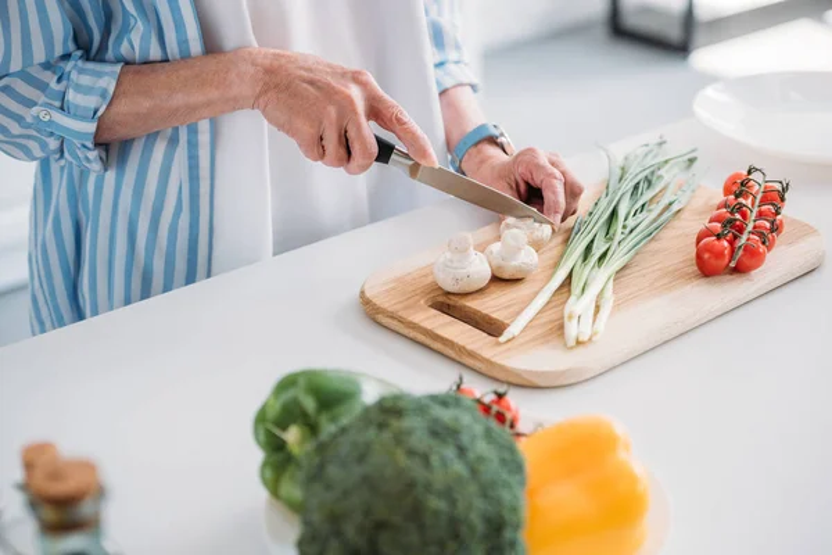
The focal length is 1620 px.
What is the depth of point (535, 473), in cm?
110.5
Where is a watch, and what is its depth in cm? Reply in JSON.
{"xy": [477, 139], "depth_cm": 171.8}
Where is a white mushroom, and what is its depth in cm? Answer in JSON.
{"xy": [462, 267], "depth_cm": 144.3}
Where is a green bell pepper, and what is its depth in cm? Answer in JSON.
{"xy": [301, 425], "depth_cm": 111.4}
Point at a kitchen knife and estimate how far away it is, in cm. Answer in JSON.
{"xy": [456, 185], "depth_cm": 154.6}
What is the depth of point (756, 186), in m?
1.565
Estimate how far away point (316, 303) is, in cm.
147.7
